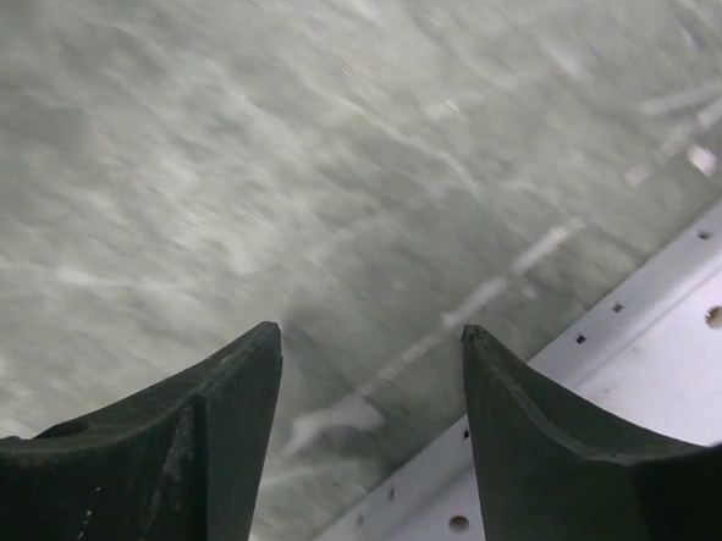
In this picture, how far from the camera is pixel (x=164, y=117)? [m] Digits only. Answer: 0.150
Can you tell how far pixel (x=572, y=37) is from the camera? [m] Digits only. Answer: 0.139
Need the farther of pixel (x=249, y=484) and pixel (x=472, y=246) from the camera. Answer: pixel (x=472, y=246)
